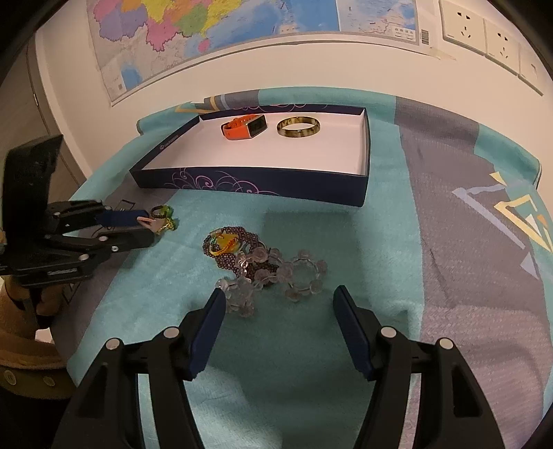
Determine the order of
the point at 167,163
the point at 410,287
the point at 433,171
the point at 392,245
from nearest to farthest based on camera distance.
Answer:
the point at 410,287 → the point at 392,245 → the point at 433,171 → the point at 167,163

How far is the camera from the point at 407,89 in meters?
0.24

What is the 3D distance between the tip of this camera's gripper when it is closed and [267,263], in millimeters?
25

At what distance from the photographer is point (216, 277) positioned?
14.5cm

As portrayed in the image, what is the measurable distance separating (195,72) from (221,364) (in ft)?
1.76

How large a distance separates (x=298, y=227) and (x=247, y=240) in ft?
0.13

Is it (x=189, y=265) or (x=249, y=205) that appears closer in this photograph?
(x=189, y=265)

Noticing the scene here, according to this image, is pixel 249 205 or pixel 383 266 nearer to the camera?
pixel 383 266

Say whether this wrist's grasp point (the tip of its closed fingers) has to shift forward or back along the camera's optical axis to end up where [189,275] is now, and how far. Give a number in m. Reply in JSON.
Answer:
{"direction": "forward", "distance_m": 0.021}

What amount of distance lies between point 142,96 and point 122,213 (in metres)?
0.53

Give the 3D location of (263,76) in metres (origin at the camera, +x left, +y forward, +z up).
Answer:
(0.029, 0.323, 0.317)

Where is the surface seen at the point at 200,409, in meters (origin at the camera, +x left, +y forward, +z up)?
(0.045, 0.087, -0.099)

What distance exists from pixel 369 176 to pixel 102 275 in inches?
11.63

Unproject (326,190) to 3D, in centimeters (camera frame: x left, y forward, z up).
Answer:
(-3.9, 16.6, 3.9)

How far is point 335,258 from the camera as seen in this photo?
0.14 m

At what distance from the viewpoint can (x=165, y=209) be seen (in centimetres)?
19.7

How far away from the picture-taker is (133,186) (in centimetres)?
26.5

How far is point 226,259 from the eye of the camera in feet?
0.49

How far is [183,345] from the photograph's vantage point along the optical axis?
69 millimetres

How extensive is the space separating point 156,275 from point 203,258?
46mm

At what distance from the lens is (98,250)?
11.9 centimetres

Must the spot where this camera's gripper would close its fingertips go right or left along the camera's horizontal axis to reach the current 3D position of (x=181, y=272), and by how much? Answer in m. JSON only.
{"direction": "left", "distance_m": 0.077}

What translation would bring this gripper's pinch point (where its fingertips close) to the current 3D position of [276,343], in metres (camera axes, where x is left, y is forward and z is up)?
(0.002, -0.018, -0.023)

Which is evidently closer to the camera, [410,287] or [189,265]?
[410,287]

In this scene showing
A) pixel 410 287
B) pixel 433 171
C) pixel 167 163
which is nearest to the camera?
pixel 410 287

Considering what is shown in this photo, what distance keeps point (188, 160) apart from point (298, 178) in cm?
19.0

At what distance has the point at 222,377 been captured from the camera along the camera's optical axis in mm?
101
